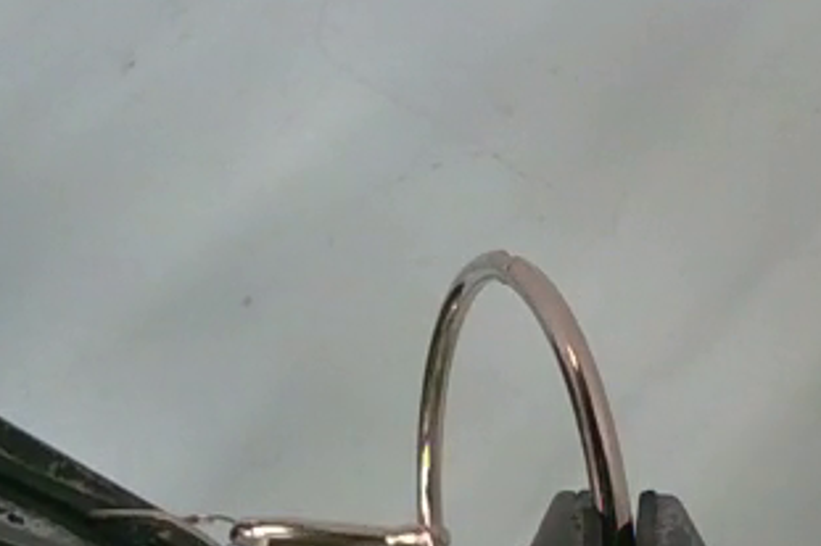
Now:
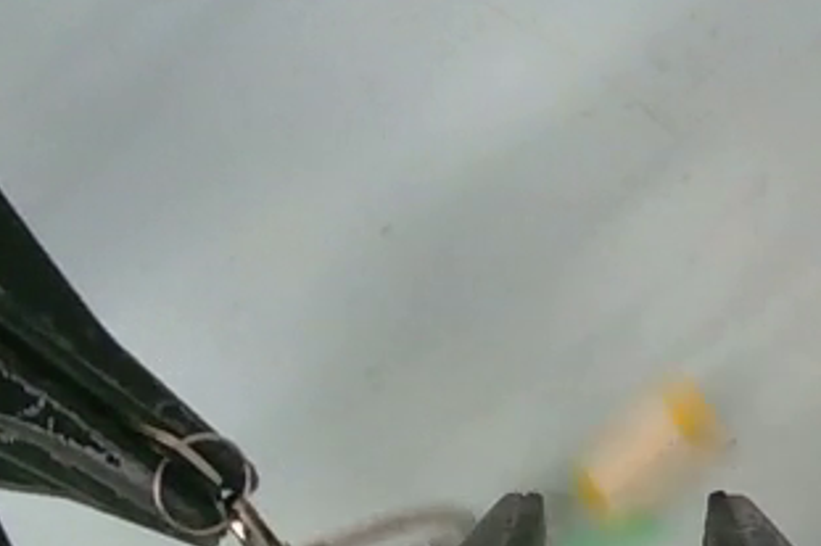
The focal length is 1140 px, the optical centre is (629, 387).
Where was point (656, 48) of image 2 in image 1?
[500, 93]
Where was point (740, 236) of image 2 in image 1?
[597, 272]
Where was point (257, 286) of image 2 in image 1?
[124, 372]
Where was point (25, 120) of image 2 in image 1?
out of view
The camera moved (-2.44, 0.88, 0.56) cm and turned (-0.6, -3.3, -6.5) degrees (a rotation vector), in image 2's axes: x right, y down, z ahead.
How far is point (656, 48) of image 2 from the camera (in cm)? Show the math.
Same point in image 1: (500, 93)
Lens distortion: small
Corrected for the turn = (500, 93) rotated by (0.6, 3.3, 6.5) degrees = (600, 72)
Parallax in x = 600 − 656 = -56 px
Pixels from centre = 600 − 629 = -29 px
Depth = (focal length × move right − pixels from centre × move ahead) ÷ parallax = (1140 × (-2.44) − (-29) × 0.56) ÷ (-56) = (-2781.6 − (-16.24)) ÷ (-56) = -2765.36 ÷ (-56) = 49.4 cm
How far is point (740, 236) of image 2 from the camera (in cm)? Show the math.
Same point in image 1: (597, 272)
Lens distortion: small
Corrected for the turn = (597, 272) rotated by (0.6, 3.3, 6.5) degrees = (676, 261)
Parallax in x = 676 − 740 = -64 px
Pixels from centre = 676 − 629 = 47 px
Depth = (focal length × move right − pixels from centre × move ahead) ÷ parallax = (1140 × (-2.44) − 47 × 0.56) ÷ (-64) = (-2781.6 − 26.32) ÷ (-64) = -2807.92 ÷ (-64) = 43.9 cm
